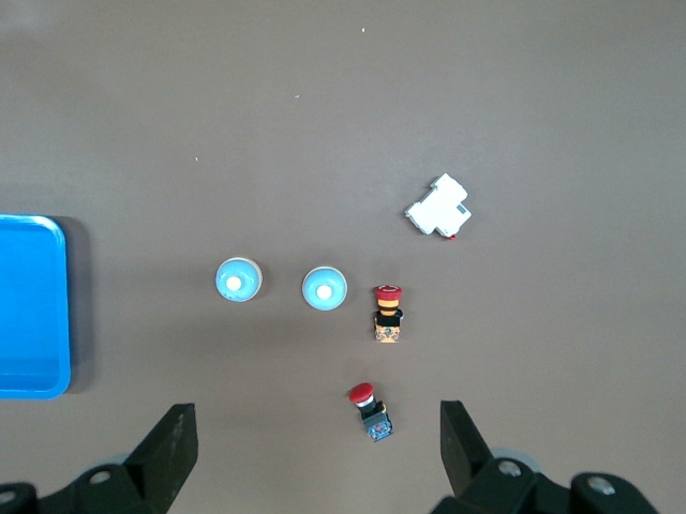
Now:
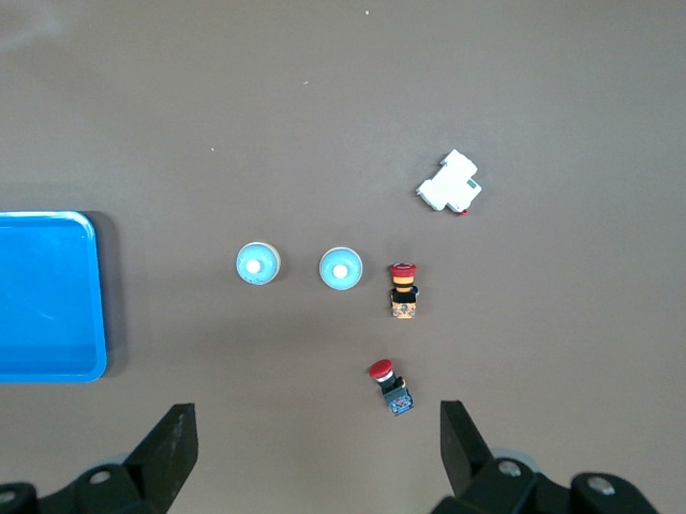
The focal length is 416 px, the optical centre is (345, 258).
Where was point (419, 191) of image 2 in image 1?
[408, 213]
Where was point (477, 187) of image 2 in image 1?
[466, 213]
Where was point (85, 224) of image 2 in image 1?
[54, 230]
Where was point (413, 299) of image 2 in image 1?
[397, 323]
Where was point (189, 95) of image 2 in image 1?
[174, 102]
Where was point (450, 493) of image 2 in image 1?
on the gripper
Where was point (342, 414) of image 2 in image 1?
[319, 439]
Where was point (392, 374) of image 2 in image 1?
[373, 399]
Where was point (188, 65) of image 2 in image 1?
[175, 71]
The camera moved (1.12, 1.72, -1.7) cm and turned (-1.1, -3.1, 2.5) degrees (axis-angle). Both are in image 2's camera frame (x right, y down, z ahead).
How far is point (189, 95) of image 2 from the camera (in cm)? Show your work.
Same point in image 1: (174, 102)
Lens distortion: small
Corrected for the turn = (174, 102) rotated by (1.1, 3.1, -2.5) degrees = (192, 103)
Parallax in y = 103 - 95 = 8 px, too small to triangulate
Depth ≈ 60.2 cm
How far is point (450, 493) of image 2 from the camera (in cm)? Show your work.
Same point in image 1: it moves with the camera, so can't triangulate
Depth ≈ 66.6 cm
